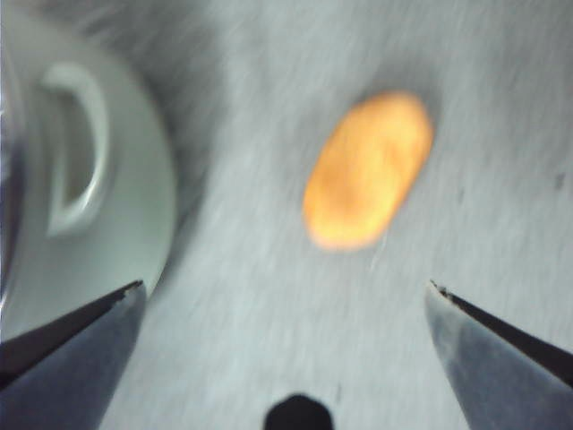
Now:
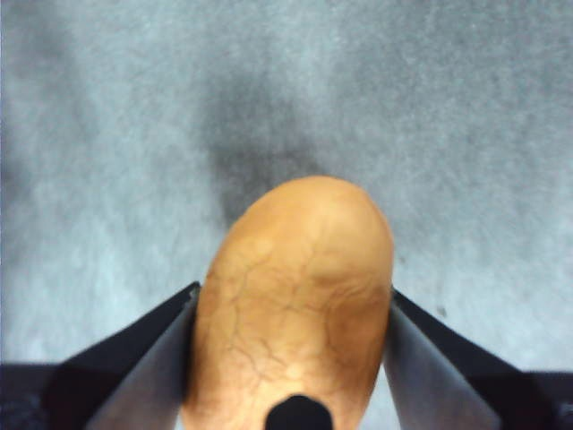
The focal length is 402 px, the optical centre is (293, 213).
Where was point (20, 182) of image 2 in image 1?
[225, 115]
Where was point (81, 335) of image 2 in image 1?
[243, 204]
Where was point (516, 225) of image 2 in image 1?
[507, 141]
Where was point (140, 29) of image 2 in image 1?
[301, 35]
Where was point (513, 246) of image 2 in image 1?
[506, 154]
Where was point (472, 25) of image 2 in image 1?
[481, 29]
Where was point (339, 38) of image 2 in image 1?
[406, 37]
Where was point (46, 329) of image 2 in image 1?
[224, 200]
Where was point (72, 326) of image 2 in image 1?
[239, 198]
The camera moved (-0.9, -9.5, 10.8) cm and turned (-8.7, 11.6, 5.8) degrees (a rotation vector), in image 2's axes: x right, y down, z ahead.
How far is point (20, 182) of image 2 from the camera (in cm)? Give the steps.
Same point in image 1: (225, 115)
Lens distortion: small
Without the rotation = (225, 115) rotated by (8.7, -11.6, -5.8) degrees = (117, 52)
Disparity in y = 52 - 182 = -130 px
Pixels from centre = 52 - 213 = -161 px
Depth = (focal length · move down - pixels from centre · move ahead) / disparity = (402 · (-9.5) - (-161) · 10.8) / (-130) = (-3819 - (-1738.8)) / (-130) = -2080.2 / (-130) = 16.0 cm
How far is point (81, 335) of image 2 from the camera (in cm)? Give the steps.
Same point in image 1: (243, 204)
Lens distortion: small
Without the rotation = (243, 204) rotated by (8.7, -11.6, -5.8) degrees = (152, 150)
Disparity in y = 150 - 335 = -185 px
Pixels from centre = 150 - 213 = -63 px
Depth = (focal length · move down - pixels from centre · move ahead) / disparity = (402 · (-9.5) - (-63) · 10.8) / (-185) = (-3819 - (-680.4)) / (-185) = -3138.6 / (-185) = 17.0 cm
